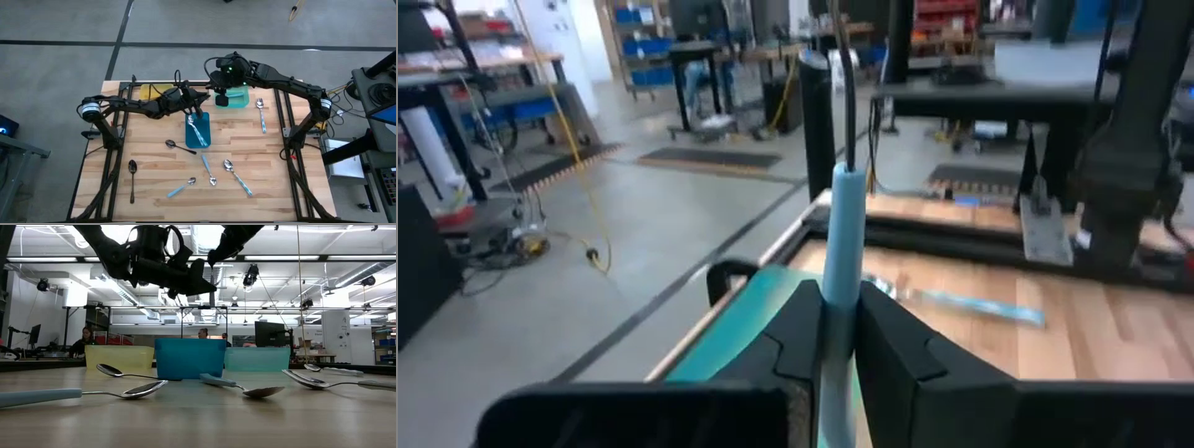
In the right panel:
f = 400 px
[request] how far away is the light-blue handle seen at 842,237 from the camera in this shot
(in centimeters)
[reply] Maybe 9.2 centimeters.
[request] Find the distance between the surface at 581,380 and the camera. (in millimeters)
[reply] It's 1490 millimeters away.
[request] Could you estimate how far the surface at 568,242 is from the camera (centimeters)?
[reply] Close to 249.3 centimeters.
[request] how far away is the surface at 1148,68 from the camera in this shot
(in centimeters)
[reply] The surface at 1148,68 sits about 36.2 centimeters away.
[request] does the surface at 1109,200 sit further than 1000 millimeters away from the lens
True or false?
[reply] False
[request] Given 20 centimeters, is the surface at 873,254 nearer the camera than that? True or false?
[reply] False
